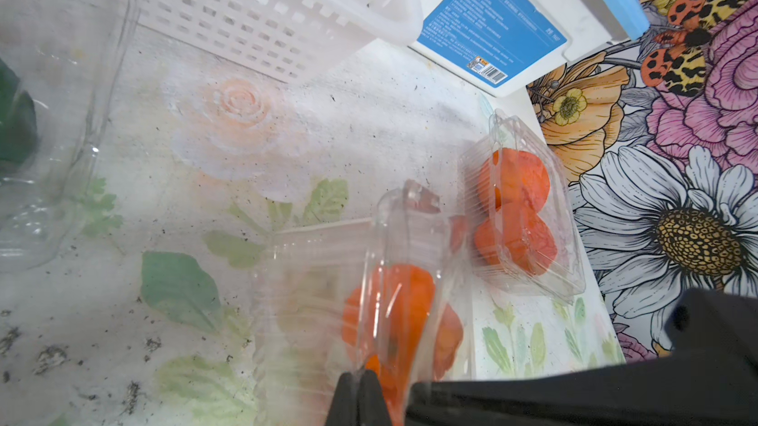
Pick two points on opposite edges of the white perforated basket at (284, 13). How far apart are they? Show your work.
Physical span: about 17.1 cm
Opposite edges: (139, 18), (421, 18)
Span in pixels = 421 - 139 = 282 px
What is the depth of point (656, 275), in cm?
50.3
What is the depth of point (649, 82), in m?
0.507
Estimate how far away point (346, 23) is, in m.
0.172
